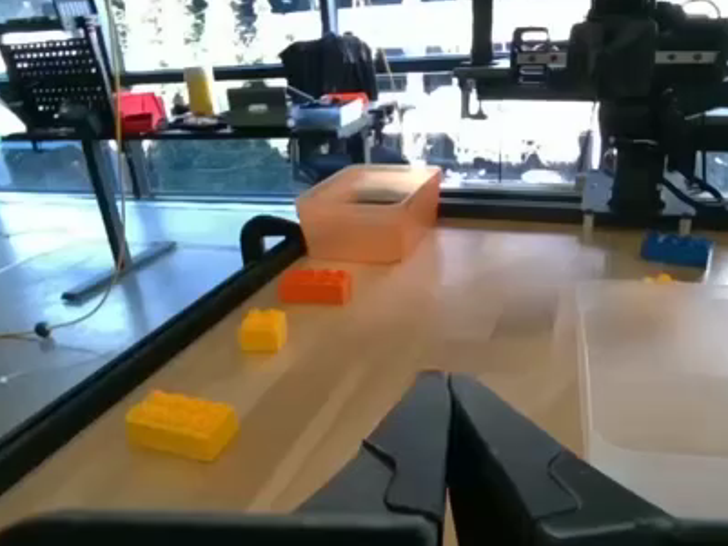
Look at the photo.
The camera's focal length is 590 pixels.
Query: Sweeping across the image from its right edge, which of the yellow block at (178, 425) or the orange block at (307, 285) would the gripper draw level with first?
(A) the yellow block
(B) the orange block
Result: B
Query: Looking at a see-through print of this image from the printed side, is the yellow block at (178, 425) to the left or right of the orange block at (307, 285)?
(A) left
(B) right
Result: A
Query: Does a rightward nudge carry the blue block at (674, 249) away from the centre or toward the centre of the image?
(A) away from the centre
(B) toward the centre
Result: A
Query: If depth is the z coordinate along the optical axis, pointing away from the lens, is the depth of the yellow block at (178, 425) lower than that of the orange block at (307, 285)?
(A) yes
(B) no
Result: A
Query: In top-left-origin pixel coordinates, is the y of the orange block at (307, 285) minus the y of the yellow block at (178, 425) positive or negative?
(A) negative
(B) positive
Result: A
